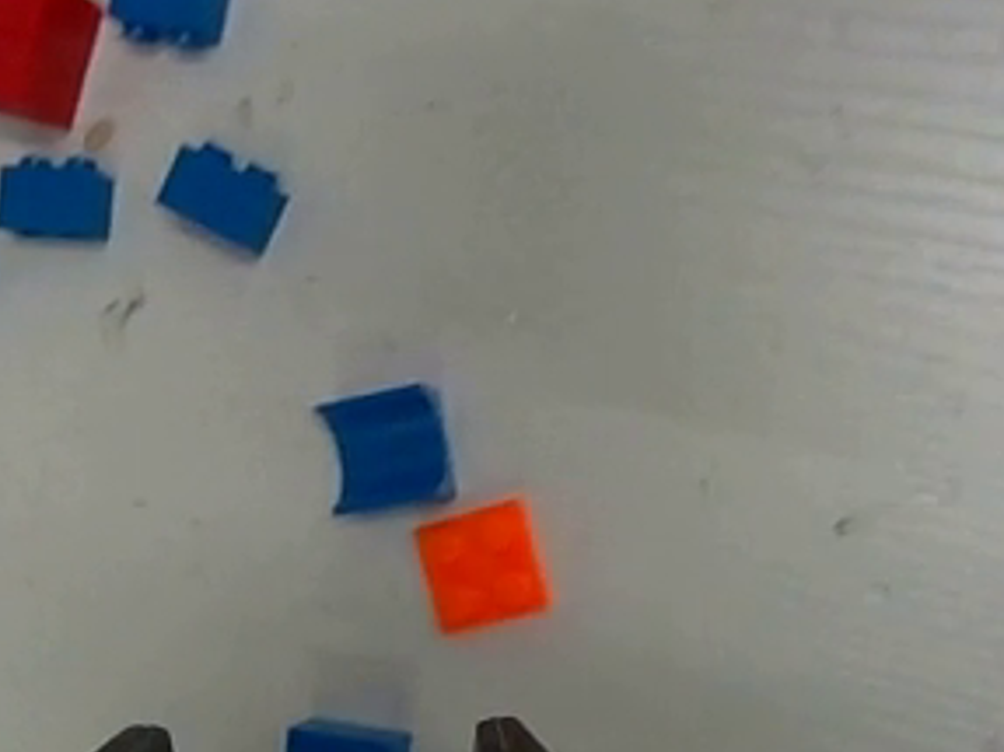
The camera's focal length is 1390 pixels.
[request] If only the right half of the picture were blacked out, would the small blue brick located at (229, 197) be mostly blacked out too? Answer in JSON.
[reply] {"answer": "no"}
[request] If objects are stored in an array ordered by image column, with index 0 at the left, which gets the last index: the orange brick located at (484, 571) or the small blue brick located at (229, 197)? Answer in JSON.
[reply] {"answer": "the orange brick"}
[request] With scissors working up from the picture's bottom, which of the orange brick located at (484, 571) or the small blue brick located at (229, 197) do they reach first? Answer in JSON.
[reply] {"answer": "the orange brick"}
